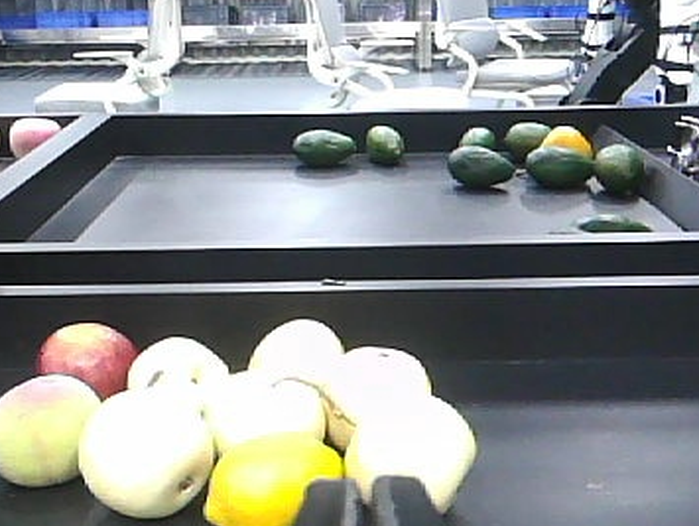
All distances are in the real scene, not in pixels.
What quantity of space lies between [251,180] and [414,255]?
0.575m

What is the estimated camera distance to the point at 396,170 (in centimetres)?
151.0

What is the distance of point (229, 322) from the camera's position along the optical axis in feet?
2.776

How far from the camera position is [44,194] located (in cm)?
125.6

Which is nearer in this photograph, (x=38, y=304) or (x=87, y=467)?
(x=87, y=467)

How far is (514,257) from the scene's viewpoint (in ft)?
3.068

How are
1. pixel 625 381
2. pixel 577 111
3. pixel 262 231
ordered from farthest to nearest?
pixel 577 111
pixel 262 231
pixel 625 381

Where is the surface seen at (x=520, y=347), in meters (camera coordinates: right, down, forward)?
(0.150, 0.075, 0.852)

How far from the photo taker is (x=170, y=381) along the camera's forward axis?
694 millimetres

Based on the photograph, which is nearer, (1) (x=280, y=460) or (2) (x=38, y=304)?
(1) (x=280, y=460)

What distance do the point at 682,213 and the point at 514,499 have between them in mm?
685

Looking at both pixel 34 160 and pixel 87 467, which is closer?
pixel 87 467

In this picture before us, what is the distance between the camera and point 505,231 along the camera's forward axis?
3.919ft

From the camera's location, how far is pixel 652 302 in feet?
2.743

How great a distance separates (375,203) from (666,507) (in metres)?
0.757

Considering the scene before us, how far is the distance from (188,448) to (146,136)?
42.30 inches

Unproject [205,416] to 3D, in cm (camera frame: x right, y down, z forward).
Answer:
(-9.8, 10.5, 66.2)

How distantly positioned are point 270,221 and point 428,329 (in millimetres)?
460

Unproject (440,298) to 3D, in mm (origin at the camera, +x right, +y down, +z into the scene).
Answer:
(77, 31, 837)

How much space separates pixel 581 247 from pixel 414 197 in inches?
17.48

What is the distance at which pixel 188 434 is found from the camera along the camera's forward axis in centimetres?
62.5

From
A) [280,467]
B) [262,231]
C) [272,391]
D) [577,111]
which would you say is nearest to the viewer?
[280,467]

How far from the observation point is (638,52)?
7.915ft
